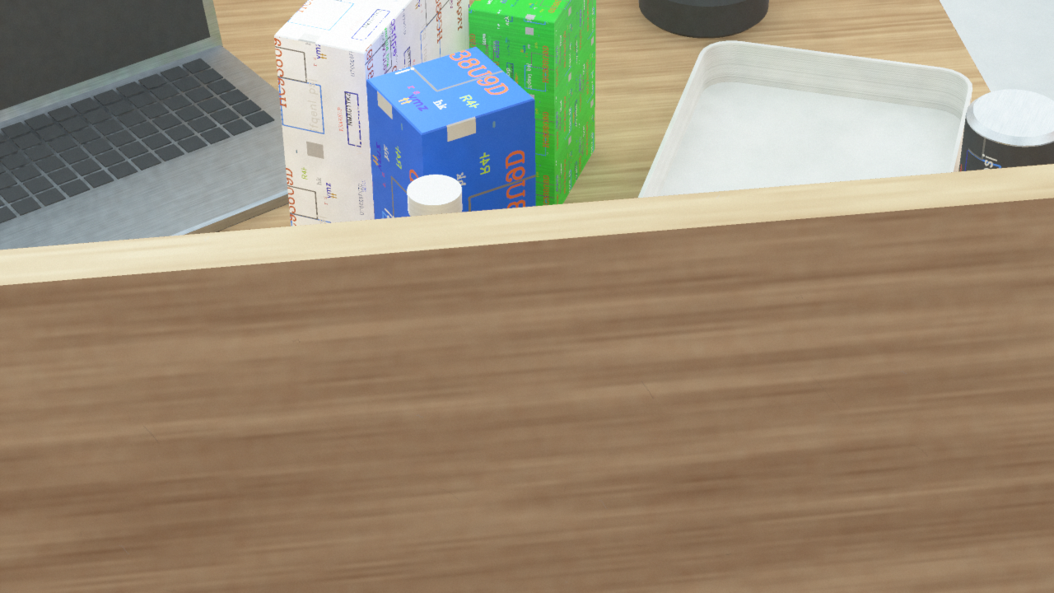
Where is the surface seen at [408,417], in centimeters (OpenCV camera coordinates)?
(-4.1, 4.2, 78.0)

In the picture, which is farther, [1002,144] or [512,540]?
[1002,144]

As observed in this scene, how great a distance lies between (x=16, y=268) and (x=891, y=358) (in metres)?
0.302

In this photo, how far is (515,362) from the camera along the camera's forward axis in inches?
30.38

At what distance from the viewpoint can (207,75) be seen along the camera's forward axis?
1718 mm

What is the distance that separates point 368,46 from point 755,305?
25.23 inches

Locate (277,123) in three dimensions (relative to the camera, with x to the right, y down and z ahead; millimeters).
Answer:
(-184, -127, 1664)

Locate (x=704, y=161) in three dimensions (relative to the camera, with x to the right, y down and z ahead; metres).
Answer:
(0.129, -0.098, 1.634)

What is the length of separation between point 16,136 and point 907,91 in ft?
2.167

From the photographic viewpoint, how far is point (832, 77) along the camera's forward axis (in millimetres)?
1696

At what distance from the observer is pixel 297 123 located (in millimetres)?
1413

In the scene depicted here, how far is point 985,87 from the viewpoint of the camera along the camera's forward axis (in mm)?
1717

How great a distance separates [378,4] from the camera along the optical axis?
4.620 ft

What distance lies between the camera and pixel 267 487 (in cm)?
79.0

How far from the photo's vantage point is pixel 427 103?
4.266 feet

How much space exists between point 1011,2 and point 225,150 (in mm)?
1937

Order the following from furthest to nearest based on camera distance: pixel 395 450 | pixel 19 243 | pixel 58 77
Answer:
pixel 58 77 > pixel 19 243 > pixel 395 450

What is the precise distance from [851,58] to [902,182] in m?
0.932

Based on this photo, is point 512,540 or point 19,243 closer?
point 512,540

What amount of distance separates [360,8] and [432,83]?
11.3cm

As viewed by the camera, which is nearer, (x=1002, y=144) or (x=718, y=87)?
(x=1002, y=144)

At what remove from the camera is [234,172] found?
1612 mm

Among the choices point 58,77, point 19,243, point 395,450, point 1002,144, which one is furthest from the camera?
point 58,77
